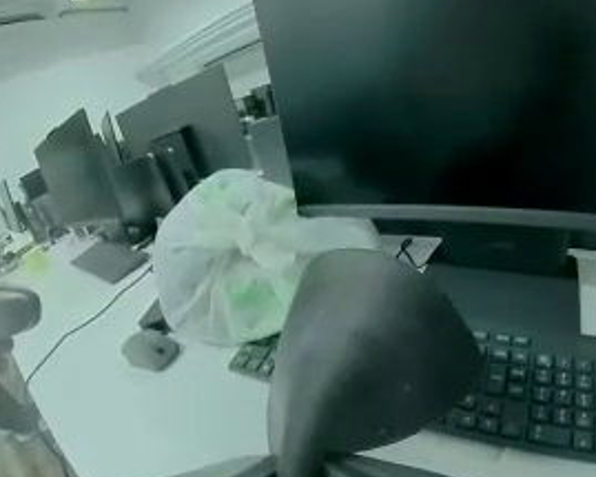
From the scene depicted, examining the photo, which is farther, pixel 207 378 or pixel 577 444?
pixel 207 378

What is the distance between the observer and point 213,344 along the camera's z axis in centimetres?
47.0

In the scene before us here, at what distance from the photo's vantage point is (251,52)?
4.174m

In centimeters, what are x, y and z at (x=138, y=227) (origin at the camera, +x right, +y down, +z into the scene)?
(-56.9, -4.9, 114.4)

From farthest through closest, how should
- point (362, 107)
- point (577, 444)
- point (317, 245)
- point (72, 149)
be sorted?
1. point (72, 149)
2. point (317, 245)
3. point (362, 107)
4. point (577, 444)

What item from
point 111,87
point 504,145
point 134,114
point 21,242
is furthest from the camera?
point 111,87

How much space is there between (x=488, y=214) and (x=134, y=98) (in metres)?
5.504

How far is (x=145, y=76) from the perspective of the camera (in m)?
4.746

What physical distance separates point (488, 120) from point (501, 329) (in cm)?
21.5

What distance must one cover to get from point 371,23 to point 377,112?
0.097 m

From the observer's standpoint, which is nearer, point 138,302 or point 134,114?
point 138,302

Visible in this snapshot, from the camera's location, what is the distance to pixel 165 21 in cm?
425.1

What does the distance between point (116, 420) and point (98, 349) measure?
0.216m

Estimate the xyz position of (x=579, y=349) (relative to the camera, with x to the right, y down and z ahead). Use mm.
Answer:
(274, 99, 254)

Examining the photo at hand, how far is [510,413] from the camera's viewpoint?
0.766 feet

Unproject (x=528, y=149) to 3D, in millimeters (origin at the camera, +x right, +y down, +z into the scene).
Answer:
(223, -93, 288)

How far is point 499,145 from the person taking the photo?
0.304 metres

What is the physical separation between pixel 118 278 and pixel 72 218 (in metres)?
0.513

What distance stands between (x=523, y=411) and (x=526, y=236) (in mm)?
243

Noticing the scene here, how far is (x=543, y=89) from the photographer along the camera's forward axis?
0.260 meters

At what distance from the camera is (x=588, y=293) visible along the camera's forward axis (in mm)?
343

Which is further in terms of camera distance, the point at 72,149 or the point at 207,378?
the point at 72,149

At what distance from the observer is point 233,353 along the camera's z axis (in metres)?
0.440
